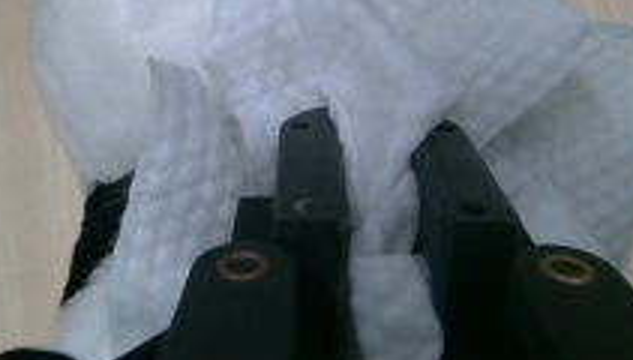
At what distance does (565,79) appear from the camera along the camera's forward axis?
0.104 metres

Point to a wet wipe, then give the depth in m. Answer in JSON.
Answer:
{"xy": [370, 55], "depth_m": 0.108}

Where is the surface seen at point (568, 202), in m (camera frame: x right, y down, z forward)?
(0.040, 0.003, 0.105)

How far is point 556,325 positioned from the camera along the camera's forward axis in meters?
0.065

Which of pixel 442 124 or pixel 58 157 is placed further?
pixel 58 157

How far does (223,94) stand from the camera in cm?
11.8

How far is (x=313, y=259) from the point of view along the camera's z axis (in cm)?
7.8

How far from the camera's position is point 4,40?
0.249m

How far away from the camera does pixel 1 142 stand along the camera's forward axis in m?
0.239

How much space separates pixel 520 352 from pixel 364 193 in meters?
0.033

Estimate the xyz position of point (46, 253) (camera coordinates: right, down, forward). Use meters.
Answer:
(-0.095, 0.025, 0.229)

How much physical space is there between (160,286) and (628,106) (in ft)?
0.250

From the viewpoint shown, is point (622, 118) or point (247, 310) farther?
point (622, 118)

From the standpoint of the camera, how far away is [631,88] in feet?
0.334

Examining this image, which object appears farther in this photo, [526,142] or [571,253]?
[526,142]

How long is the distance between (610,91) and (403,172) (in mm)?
36

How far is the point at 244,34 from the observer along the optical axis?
0.119m

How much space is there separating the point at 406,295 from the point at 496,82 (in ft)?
0.142
